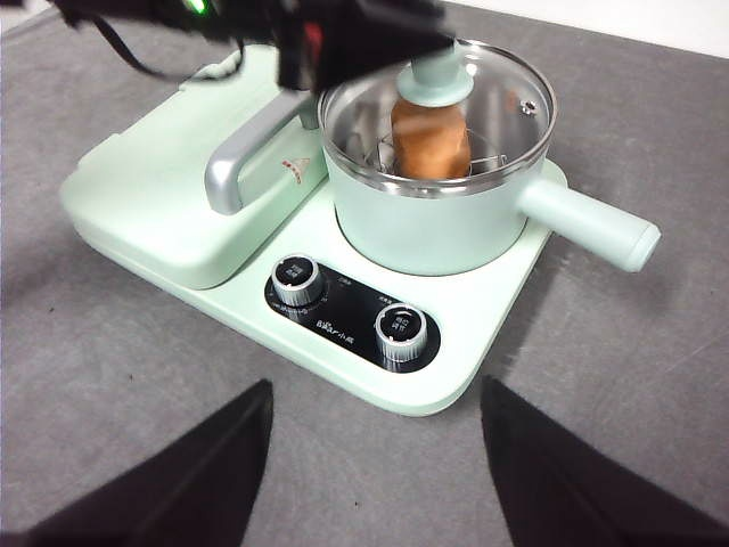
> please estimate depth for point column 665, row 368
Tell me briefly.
I'd say 14.8 in.
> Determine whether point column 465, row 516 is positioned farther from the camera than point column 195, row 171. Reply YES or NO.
NO
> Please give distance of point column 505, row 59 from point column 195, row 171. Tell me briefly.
Best guess: 9.7 in.
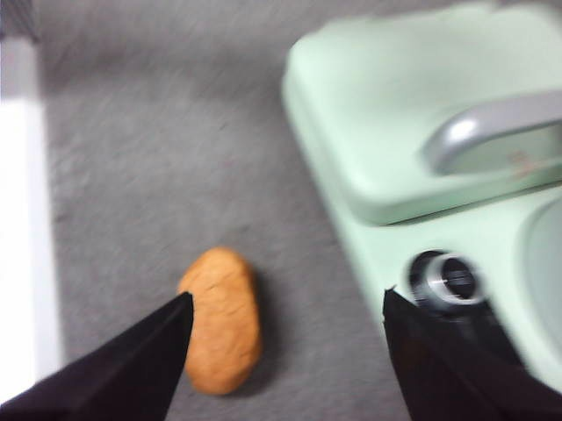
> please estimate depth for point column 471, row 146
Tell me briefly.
I'd say 9.2 in.
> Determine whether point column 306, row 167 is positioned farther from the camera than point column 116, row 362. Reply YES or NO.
YES
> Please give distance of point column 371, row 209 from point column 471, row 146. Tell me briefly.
Best guess: 2.7 in.
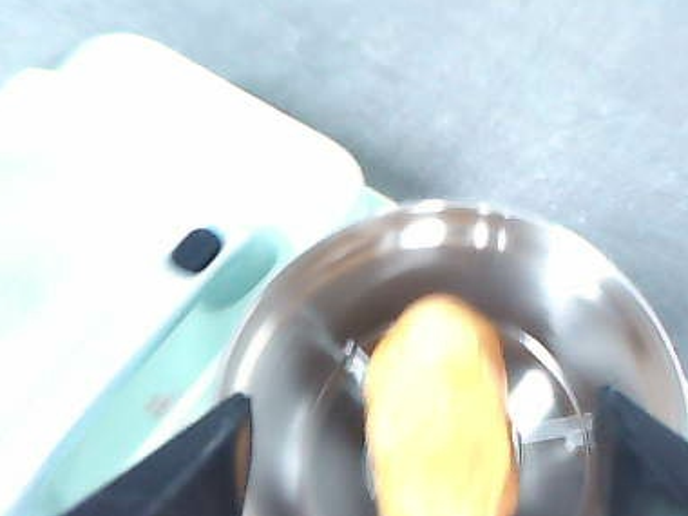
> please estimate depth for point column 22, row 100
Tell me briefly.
I'd say 16.0 in.
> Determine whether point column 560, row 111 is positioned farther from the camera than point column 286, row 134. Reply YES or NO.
YES
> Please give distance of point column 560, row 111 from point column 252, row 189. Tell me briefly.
Best guess: 8.3 in.
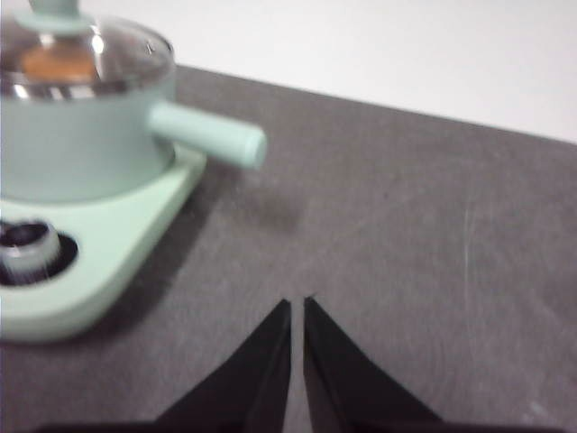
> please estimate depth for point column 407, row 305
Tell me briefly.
I'd say 13.5 in.
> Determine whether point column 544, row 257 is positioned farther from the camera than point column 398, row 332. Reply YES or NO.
YES
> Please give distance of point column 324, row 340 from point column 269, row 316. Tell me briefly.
Best guess: 0.8 in.
